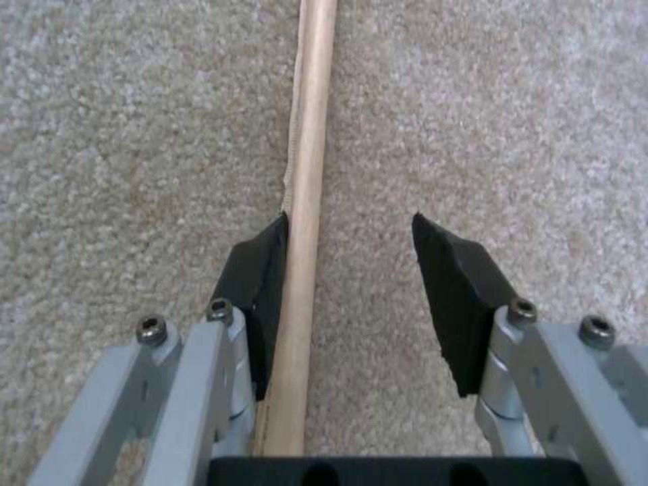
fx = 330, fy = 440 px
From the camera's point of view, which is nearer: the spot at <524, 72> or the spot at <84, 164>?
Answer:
the spot at <84, 164>
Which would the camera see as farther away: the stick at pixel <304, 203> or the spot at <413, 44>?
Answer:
the spot at <413, 44>
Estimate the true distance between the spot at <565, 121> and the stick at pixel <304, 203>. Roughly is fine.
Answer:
approx. 0.15 m
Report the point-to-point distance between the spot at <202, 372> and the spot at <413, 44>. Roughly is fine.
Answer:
approx. 0.16 m
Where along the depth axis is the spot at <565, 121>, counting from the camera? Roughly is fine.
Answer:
approx. 0.17 m
